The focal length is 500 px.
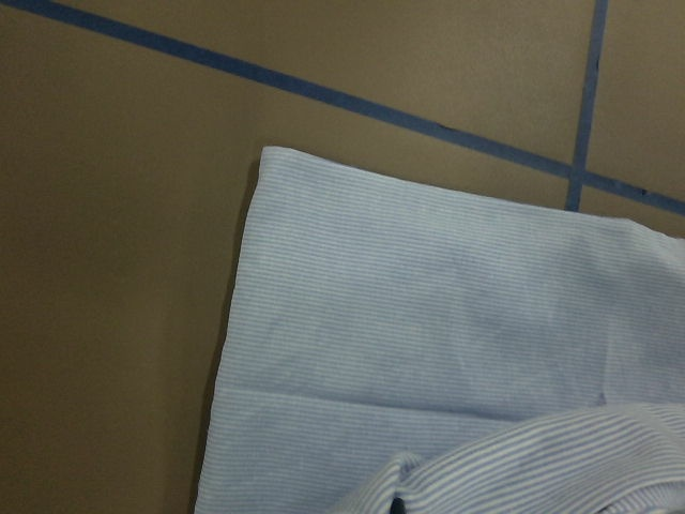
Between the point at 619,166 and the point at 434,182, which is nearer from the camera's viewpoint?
the point at 434,182

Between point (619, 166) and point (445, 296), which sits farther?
point (619, 166)

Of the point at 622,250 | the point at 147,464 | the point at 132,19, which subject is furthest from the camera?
the point at 622,250

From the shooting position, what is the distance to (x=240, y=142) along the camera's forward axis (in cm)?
28.9

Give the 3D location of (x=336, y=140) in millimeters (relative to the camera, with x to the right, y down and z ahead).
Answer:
(-4, -72, 300)

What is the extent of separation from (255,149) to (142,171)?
0.209 feet

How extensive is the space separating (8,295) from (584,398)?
32.6cm

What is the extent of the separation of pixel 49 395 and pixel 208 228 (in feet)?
0.385

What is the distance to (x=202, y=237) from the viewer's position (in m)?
0.279

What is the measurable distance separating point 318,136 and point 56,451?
0.722 ft

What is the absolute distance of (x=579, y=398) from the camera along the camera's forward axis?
0.295 metres

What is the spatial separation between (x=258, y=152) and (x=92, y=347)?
13.9 cm

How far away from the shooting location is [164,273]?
273mm

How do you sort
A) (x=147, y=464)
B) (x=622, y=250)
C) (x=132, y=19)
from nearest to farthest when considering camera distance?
(x=147, y=464)
(x=132, y=19)
(x=622, y=250)

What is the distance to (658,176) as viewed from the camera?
1.121 feet

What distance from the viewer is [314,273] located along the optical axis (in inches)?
10.80

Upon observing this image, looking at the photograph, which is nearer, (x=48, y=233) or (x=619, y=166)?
(x=48, y=233)

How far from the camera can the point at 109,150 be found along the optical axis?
0.898 feet

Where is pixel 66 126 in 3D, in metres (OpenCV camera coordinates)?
(-0.150, -0.072, 0.270)

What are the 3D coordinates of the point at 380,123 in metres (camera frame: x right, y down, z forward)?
(0.023, -0.084, 0.306)

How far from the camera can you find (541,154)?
32.6 cm

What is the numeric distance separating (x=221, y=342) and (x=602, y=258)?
0.237 meters

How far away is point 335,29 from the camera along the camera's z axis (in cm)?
30.8
